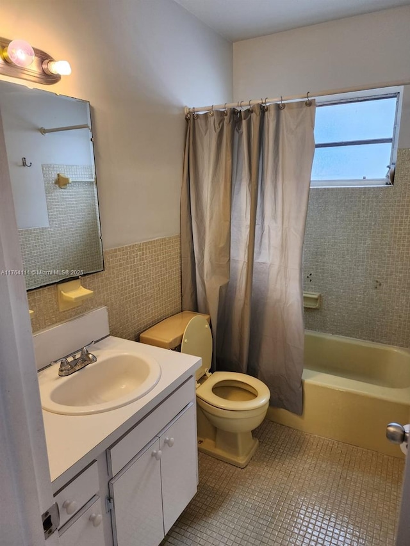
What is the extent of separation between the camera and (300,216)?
6.77 ft

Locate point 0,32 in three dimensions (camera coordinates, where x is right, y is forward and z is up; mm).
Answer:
(-708, 1242, 836)

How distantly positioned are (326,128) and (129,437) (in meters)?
2.54

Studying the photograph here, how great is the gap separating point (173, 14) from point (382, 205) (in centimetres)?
180

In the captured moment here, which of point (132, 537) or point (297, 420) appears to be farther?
point (297, 420)

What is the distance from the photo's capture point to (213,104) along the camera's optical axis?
2.53 metres

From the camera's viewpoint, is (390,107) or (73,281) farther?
(390,107)

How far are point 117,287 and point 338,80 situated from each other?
2.06 m

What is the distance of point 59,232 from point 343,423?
196cm

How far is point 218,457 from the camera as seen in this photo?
2111 millimetres

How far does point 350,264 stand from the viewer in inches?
106

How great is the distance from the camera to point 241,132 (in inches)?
85.4

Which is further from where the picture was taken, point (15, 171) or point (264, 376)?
point (264, 376)

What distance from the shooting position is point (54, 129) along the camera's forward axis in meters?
1.48

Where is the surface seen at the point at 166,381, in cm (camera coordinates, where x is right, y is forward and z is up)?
(-16, 144, -43)

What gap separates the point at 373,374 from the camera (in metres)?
2.68

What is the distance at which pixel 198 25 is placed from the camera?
7.56 ft

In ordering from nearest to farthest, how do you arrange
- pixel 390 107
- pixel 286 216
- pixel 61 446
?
pixel 61 446, pixel 286 216, pixel 390 107

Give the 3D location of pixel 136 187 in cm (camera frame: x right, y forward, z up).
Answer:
(-37, 194, 46)

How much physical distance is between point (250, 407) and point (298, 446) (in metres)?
0.56

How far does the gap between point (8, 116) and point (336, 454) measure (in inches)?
93.8

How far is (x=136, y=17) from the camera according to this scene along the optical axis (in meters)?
1.81

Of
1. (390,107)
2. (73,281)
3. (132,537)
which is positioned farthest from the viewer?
(390,107)
